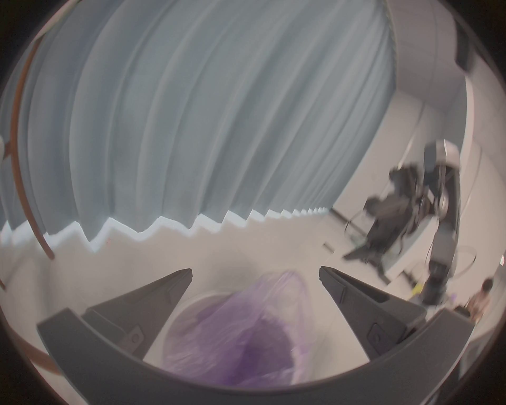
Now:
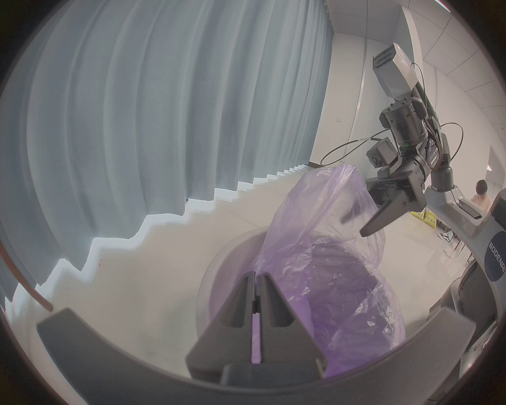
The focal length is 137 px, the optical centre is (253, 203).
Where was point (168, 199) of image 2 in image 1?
[182, 211]
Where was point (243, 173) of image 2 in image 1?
[259, 206]
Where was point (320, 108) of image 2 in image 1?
[360, 158]
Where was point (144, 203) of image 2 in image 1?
[161, 206]
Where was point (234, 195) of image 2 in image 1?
[243, 223]
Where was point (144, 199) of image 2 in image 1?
[162, 203]
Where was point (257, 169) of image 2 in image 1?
[273, 204]
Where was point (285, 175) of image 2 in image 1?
[300, 216]
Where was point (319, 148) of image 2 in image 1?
[346, 197]
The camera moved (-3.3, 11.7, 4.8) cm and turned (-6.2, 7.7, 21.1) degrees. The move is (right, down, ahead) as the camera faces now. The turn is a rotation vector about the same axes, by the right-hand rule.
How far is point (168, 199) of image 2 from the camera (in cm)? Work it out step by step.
Match in image 1: (182, 211)
Lens distortion: too large to triangulate
Depth: about 47.2 cm
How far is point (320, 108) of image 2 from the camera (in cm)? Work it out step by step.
Match in image 1: (360, 158)
Lens distortion: too large to triangulate
Depth: about 184.0 cm
